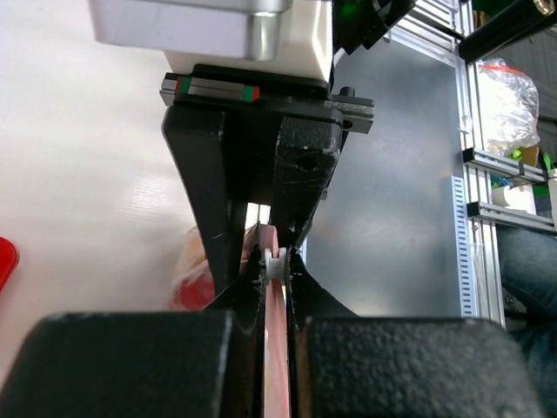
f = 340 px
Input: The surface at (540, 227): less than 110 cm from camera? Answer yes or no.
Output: Yes.
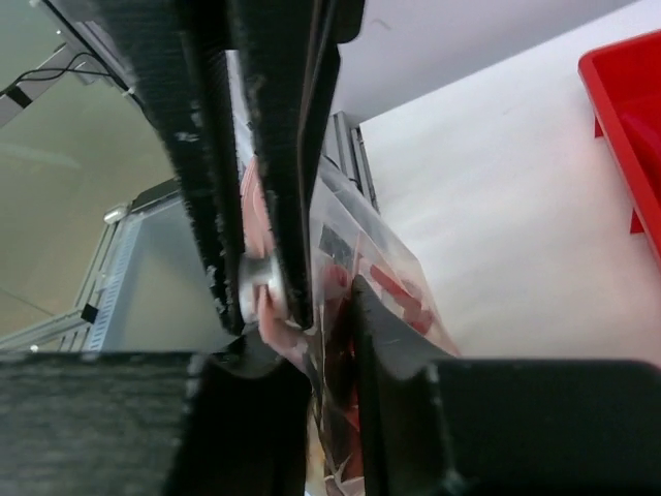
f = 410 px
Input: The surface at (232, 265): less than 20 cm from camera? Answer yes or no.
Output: Yes.
